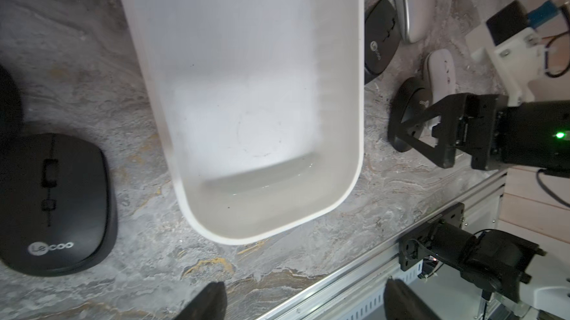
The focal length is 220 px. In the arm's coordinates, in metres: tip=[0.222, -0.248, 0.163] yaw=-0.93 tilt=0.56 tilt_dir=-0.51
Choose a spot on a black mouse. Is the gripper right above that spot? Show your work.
Black mouse: pixel (57, 193)
Spot straight below the gripper: (232, 184)
Offset right in the image ≈ -0.114 m
Offset up in the image ≈ 0.021 m (measured parallel to the ground, though from here the point appears below the landing spot)
Image right, in the arm's axes = (cos(yaw), sin(yaw)) = (cos(-0.93), sin(-0.93)) = (0.598, -0.802)
Image up, in the arm's axes = (-sin(yaw), cos(yaw)) = (0.802, 0.598)
Move = offset right · image right + offset up · image up = -0.114 · (0.598, -0.802) + 0.021 · (0.802, 0.598) = (-0.051, 0.104) m
New position = tip + move = (0.222, -0.248) + (-0.051, 0.104) = (0.171, -0.144) m
Distance to move = √((-0.051)² + 0.104²) = 0.116 m
Lined up (within 0.02 m)? 0.116 ≥ 0.02, so no
